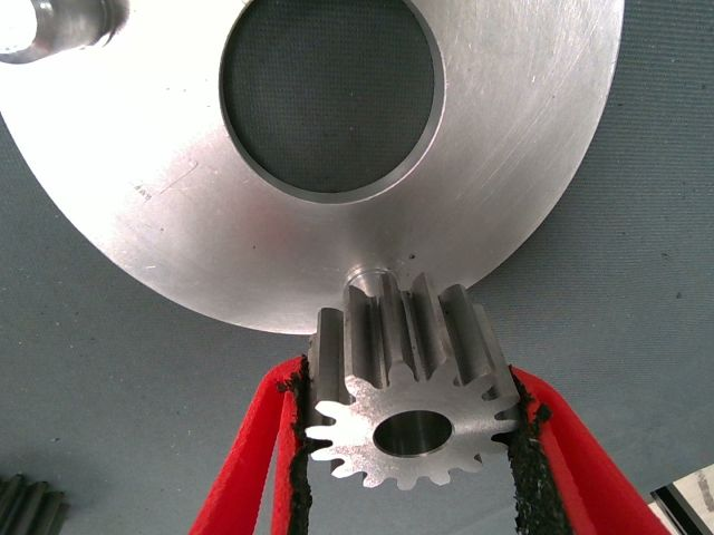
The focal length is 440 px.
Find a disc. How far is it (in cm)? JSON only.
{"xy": [119, 125], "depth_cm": 8.9}
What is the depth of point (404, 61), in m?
0.098
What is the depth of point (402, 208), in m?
0.111
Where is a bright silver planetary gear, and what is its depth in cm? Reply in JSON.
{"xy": [415, 392], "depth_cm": 7.5}
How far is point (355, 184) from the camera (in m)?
0.112
